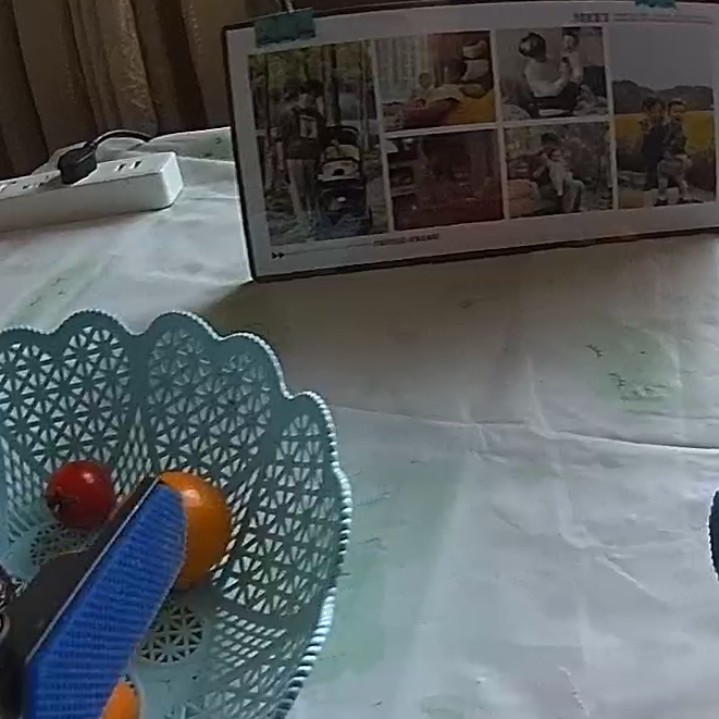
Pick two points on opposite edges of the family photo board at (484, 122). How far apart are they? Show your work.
Actual size ≈ 13.9 cm
Edges: (471, 3), (498, 251)
Size in the image = sqrt((498 - 471)^2 + (251 - 3)^2) = 249 px
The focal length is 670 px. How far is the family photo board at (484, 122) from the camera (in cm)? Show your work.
Distance = focal length * actual size / size in the image = 670 * 13.9 / 249 = 37.4 cm
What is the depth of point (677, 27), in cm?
35.0
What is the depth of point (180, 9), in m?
0.69
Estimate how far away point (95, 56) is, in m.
0.67
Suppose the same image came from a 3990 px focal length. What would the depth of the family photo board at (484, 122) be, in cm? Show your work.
Distance = focal length * actual size / size in the image = 3990 * 13.9 / 249 = 222.7 cm
